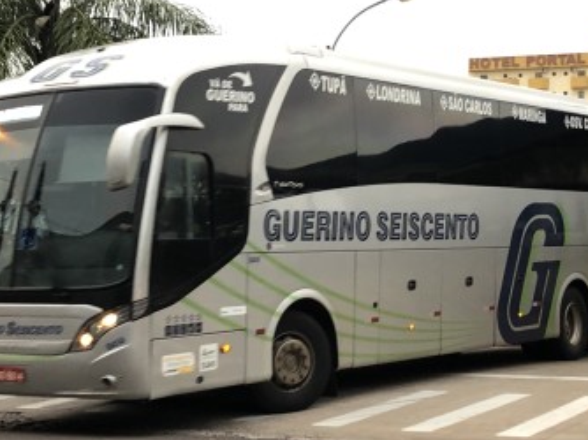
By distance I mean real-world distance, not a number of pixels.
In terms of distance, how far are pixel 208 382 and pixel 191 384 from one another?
251 mm

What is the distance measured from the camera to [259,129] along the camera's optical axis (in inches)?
497

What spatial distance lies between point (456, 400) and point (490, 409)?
83cm

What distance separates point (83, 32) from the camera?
21821 mm

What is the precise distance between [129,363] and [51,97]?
2.62 metres

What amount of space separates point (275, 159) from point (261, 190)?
39 cm

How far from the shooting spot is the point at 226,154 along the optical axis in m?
12.2

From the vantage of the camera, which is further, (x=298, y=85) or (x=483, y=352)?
(x=483, y=352)

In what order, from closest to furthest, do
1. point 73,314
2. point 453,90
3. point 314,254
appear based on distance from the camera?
point 73,314 < point 314,254 < point 453,90

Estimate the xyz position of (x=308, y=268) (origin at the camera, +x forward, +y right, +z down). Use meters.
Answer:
(13.29, 0.15, 0.49)

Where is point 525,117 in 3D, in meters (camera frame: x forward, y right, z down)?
(17.28, 3.01, -1.34)

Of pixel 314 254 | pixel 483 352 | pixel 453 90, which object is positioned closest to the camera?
pixel 314 254

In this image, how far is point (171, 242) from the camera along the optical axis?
11601mm

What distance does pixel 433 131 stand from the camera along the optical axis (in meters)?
15.5

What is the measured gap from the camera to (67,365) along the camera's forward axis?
37.1ft

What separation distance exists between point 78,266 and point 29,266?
1.57 feet

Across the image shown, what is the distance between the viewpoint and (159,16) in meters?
22.6

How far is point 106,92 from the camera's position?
11.9 m

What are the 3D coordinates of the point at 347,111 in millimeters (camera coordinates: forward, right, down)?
(13930, 564, -1138)

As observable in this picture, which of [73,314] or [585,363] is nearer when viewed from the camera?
[73,314]

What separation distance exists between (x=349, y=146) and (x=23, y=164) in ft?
12.1

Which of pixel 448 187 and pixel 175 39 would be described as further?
pixel 448 187

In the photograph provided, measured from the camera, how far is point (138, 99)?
38.5 feet
